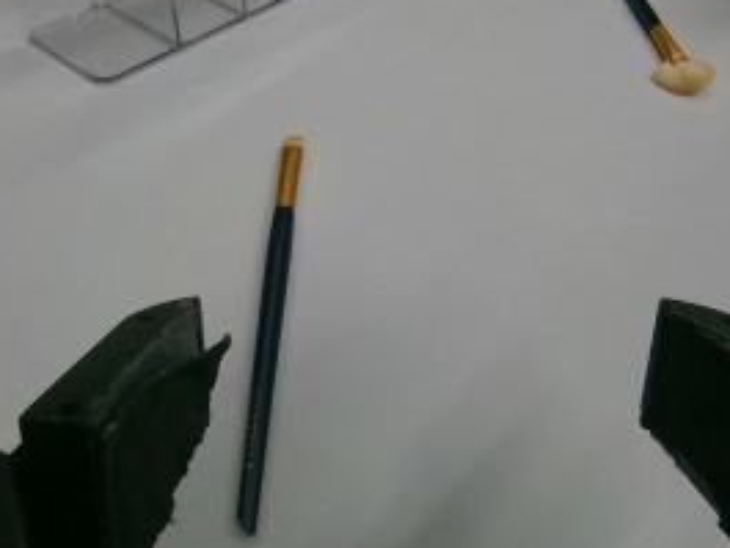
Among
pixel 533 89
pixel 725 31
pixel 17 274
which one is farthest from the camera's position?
pixel 725 31

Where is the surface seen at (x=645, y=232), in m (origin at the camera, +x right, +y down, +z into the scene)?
(0.108, -0.016, 0.228)

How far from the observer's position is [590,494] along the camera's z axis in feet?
0.523

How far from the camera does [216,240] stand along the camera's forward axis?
0.210 m

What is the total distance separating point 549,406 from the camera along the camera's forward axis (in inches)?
6.97

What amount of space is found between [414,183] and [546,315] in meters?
0.075

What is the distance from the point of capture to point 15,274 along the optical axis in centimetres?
19.5

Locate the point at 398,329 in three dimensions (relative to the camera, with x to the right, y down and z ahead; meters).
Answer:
(0.011, 0.018, 0.191)

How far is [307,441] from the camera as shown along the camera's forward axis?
164mm

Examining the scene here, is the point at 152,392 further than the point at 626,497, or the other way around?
the point at 626,497

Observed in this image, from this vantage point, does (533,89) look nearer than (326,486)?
No

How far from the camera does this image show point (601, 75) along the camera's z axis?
299 millimetres

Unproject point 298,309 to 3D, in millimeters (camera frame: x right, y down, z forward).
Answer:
(-21, 12, 193)

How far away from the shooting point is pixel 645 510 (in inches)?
6.20

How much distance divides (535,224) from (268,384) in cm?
11.9

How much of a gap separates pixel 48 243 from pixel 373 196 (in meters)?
0.115

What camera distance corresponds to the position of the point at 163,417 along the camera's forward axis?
0.079 m

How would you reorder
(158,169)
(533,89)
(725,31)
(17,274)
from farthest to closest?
(725,31) > (533,89) > (158,169) > (17,274)

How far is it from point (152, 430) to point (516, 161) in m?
0.208

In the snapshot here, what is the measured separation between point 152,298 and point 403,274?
83 millimetres

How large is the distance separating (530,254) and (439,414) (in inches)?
2.97

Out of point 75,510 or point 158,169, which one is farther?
point 158,169

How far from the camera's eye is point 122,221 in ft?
0.699
